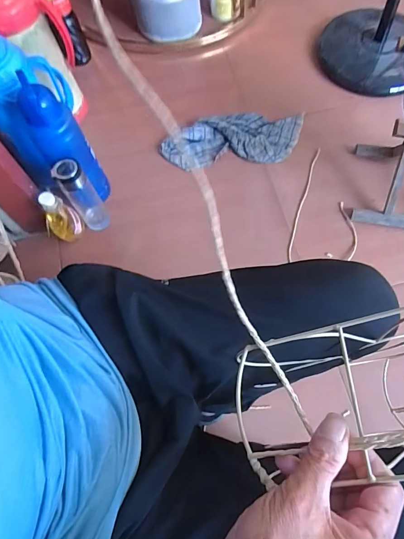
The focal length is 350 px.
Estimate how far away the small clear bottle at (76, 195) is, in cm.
86.5
